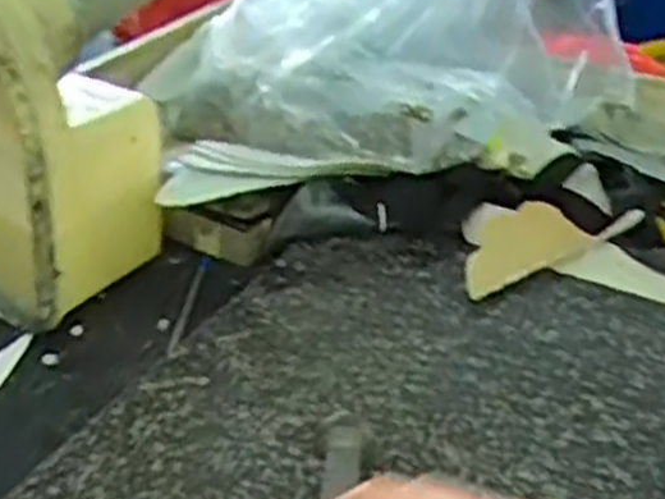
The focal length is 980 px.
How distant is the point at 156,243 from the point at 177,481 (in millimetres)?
213

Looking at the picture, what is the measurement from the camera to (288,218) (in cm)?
66.3

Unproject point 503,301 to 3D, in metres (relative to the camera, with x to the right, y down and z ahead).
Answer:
(0.103, 0.031, 0.601)

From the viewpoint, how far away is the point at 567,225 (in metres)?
0.651

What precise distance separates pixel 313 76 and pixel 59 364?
0.248 m

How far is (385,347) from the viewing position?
1.850ft

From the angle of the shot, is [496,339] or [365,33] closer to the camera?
[496,339]

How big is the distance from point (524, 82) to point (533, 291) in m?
0.156

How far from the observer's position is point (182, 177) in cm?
65.1

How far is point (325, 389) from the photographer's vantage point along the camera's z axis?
533mm

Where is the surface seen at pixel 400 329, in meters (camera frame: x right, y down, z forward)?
(0.040, 0.047, 0.582)

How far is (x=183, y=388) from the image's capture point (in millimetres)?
532

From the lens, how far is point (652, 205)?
0.669 m

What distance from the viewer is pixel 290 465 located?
48.9 centimetres

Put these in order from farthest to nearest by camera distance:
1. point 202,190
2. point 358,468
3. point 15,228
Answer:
1. point 202,190
2. point 15,228
3. point 358,468

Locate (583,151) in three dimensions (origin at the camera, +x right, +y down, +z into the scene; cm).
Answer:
(17.7, -6.9, 70.1)

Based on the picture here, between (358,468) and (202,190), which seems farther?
(202,190)

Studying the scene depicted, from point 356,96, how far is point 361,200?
0.071 m

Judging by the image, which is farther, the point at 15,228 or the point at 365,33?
the point at 365,33

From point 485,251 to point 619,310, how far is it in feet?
0.300

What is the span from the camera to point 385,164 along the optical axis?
2.117 ft

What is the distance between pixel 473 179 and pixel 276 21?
6.69 inches

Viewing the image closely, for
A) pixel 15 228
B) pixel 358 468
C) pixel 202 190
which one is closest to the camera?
pixel 358 468
